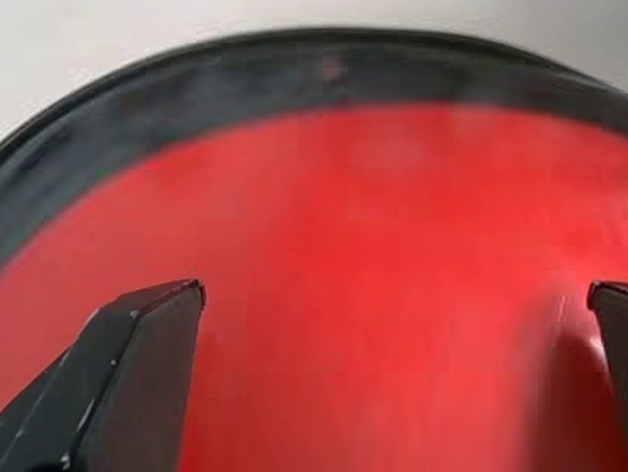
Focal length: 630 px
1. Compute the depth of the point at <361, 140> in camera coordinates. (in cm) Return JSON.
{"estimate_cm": 13.9}
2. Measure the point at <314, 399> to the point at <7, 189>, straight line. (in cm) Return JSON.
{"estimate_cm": 8.1}
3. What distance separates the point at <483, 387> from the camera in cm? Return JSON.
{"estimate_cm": 10.3}
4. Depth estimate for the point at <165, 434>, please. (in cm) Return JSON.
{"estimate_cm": 8.0}
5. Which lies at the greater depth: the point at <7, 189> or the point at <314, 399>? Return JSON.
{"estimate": "point at <7, 189>"}
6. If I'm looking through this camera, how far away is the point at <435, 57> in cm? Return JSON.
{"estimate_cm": 14.5}
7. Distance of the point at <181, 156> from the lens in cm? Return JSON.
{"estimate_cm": 14.1}
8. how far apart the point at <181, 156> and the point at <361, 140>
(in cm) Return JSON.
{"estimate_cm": 4.0}
